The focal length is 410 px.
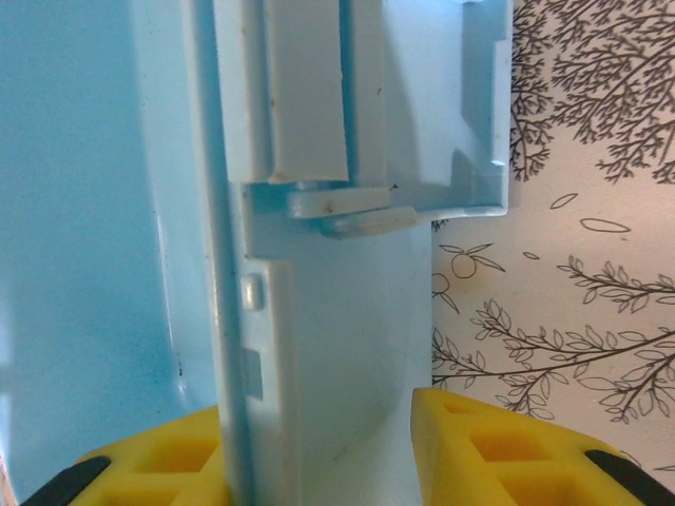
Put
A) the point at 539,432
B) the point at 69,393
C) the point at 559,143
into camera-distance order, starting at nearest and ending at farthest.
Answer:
1. the point at 539,432
2. the point at 559,143
3. the point at 69,393

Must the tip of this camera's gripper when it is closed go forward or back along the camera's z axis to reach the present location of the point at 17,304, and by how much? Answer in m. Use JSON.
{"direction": "forward", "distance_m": 0.050}

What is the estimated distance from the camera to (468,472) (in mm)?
58

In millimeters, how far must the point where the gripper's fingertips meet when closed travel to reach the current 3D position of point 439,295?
41

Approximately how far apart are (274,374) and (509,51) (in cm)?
8.4

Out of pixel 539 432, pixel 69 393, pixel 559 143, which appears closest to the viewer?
pixel 539 432

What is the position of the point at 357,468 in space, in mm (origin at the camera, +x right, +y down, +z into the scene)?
(3, 45, 85)

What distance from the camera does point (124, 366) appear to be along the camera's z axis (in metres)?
0.168

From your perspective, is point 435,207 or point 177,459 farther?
point 435,207

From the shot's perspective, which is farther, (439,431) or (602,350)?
(602,350)

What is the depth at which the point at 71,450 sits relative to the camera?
0.504ft

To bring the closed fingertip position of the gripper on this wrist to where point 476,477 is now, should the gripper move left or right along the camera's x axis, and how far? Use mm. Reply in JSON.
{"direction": "right", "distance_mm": 18}

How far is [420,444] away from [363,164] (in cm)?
5.8

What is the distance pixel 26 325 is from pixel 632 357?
0.605 ft

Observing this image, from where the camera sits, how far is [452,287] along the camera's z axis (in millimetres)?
111

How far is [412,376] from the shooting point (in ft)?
0.343

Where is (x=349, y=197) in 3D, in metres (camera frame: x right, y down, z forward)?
(0.001, -0.008, 0.061)

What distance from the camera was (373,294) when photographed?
84 millimetres

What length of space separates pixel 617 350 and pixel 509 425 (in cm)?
3.7

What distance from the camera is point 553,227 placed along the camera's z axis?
3.70 inches

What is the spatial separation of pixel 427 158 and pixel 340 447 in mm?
62

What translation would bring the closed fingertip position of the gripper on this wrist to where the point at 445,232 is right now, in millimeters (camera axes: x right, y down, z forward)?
(27, -41, 17)

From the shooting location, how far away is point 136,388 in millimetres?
171

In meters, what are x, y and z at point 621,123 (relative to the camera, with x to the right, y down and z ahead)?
(0.057, -0.026, 0.083)

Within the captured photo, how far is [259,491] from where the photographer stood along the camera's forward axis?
0.061m

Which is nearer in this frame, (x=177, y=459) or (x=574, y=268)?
(x=177, y=459)

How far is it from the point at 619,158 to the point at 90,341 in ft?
0.593
